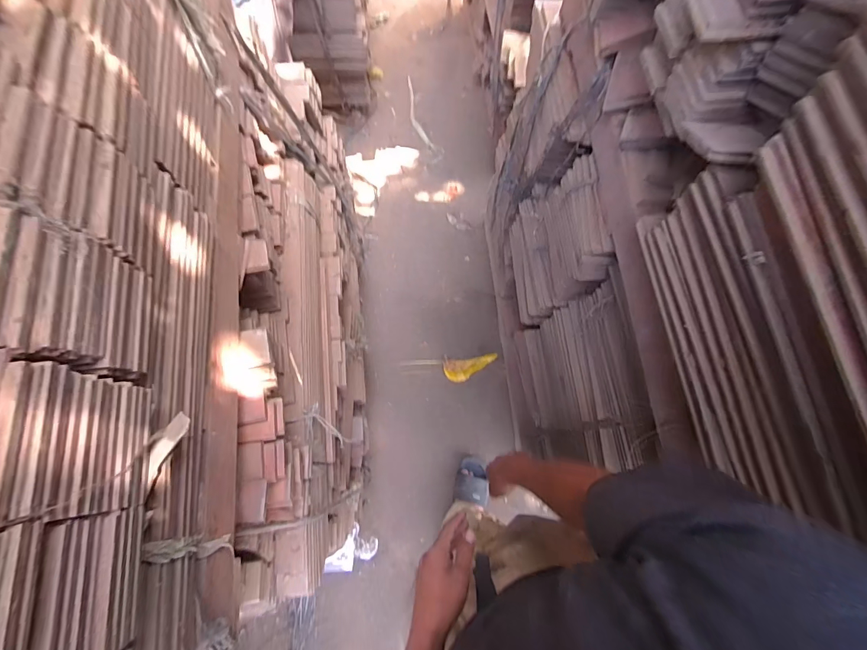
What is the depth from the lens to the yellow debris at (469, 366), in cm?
148.8
